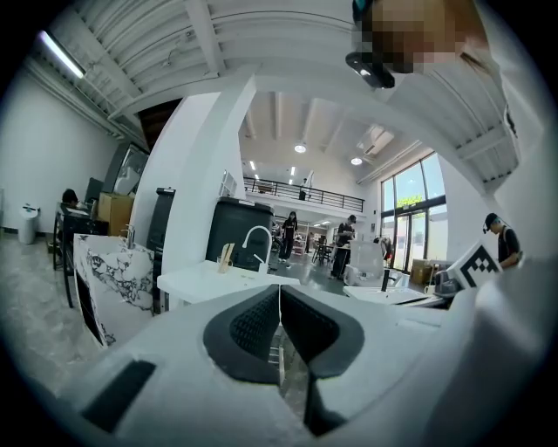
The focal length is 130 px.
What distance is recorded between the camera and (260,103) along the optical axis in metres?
4.36

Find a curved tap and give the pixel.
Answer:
(269, 245)

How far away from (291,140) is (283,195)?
294.5cm

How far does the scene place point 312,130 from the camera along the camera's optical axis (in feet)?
16.94

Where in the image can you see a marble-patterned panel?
[113, 279]

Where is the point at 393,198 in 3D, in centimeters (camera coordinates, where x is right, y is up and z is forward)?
(499.6, 92.5, 465.0)

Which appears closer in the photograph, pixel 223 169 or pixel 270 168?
pixel 223 169

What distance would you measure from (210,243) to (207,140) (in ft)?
2.65

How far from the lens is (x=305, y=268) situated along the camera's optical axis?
3.53m

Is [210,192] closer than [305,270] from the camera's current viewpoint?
Yes

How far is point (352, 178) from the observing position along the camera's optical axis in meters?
6.24

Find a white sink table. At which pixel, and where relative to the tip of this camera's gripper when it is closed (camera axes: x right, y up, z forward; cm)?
(196,281), offset (-42.4, -25.9, 45.5)

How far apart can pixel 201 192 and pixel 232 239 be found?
1.476 feet

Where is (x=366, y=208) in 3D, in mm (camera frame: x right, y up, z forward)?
(4519, 599, 6070)

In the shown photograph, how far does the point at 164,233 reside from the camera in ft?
3.50

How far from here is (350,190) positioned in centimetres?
621.0

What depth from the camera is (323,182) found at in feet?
20.35

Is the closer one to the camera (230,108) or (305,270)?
(230,108)

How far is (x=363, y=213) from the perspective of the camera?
240.22 inches

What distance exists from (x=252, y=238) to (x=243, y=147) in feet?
21.17
